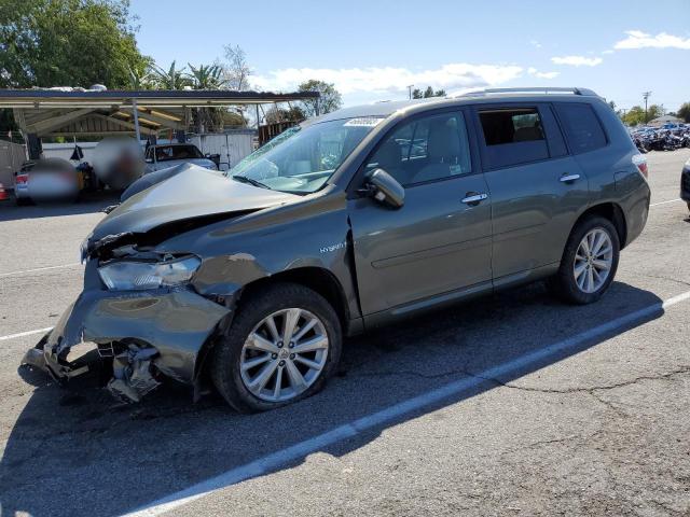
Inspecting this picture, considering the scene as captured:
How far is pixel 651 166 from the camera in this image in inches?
926

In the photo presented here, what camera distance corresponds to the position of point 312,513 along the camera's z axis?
257cm

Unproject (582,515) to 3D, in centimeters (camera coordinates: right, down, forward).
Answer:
(104, 112, 251)

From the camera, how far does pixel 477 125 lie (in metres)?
4.43

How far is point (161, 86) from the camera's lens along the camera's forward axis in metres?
42.4

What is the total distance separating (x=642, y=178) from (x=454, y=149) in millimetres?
2253

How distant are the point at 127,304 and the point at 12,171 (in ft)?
76.9

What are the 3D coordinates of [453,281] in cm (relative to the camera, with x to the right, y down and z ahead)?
(80, 17, 421)

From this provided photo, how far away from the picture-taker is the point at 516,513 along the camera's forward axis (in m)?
2.53

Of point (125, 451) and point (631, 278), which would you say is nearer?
point (125, 451)

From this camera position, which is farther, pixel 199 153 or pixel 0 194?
pixel 199 153

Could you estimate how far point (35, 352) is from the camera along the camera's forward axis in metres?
3.80

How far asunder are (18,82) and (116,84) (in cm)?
580

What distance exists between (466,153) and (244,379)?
2.35 m

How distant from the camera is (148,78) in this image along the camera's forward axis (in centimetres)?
4188

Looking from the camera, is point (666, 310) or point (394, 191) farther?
point (666, 310)

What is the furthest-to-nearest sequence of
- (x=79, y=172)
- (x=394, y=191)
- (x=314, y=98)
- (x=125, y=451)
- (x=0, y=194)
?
(x=314, y=98)
(x=79, y=172)
(x=0, y=194)
(x=394, y=191)
(x=125, y=451)

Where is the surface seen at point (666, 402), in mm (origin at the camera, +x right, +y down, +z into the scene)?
(1928, 862, 3438)

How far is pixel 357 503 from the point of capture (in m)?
2.62

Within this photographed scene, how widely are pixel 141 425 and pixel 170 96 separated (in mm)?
19130

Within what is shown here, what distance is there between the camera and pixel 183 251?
10.3 feet

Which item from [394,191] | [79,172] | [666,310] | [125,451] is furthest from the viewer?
[79,172]

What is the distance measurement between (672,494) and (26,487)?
3.06 metres
